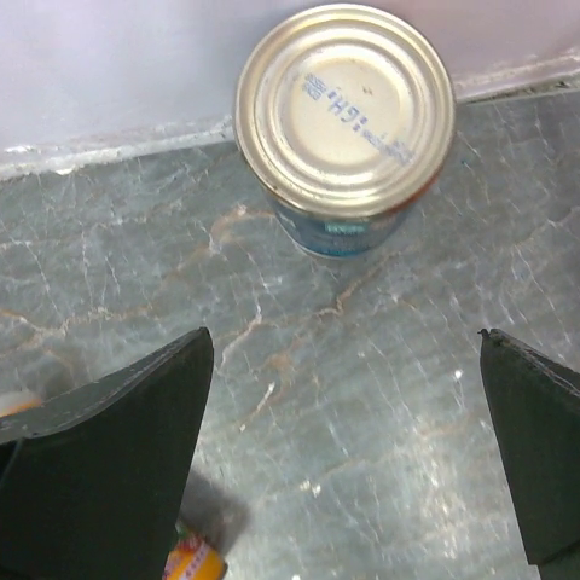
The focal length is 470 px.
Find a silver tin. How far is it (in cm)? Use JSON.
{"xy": [344, 109], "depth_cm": 17.7}
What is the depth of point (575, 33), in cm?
25.7
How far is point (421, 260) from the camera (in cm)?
28.4
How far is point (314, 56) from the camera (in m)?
0.177
